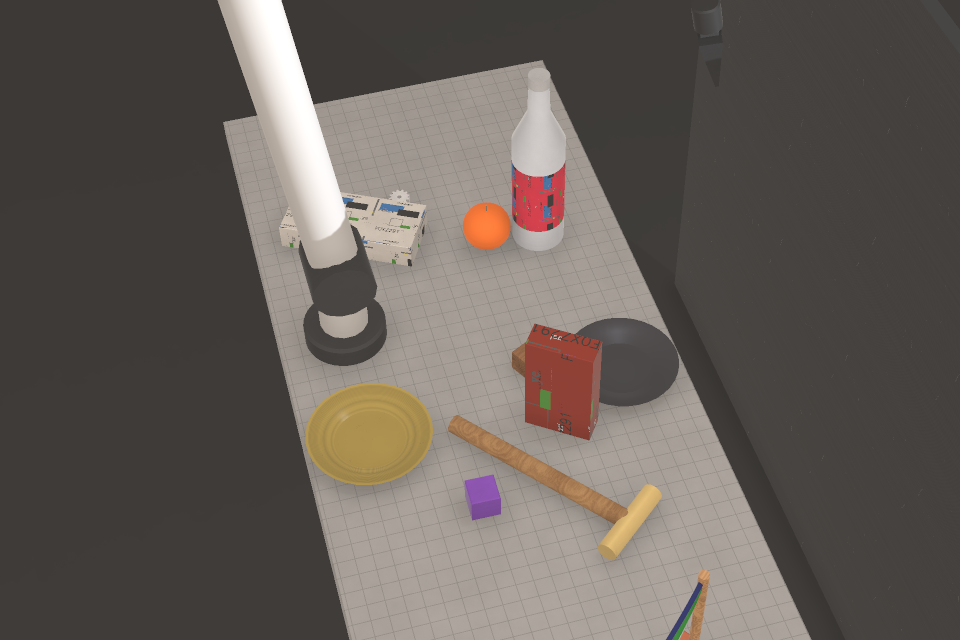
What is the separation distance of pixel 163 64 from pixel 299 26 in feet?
1.077

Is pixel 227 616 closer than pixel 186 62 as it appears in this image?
Yes

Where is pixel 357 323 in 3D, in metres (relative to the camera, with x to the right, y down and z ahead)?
(-0.167, 0.005, 2.163)

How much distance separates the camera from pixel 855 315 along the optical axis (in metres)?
2.277

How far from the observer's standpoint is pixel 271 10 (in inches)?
68.85

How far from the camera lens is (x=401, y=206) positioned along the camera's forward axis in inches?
91.83

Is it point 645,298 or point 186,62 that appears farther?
point 186,62

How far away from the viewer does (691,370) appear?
9.829 ft

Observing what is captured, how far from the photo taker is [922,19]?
1.884m

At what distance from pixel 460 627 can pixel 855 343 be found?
76.6 cm

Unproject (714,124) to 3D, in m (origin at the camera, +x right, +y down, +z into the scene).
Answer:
(0.400, -0.333, 2.701)

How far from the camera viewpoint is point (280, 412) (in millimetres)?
2952

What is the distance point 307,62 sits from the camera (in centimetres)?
361.6

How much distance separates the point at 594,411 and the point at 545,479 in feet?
0.377

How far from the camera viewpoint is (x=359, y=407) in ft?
6.985

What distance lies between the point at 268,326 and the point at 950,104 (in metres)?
1.587

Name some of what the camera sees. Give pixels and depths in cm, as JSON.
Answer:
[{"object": "hammer", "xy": [567, 486], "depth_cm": 201.6}]

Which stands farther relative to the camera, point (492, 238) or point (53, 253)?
point (53, 253)
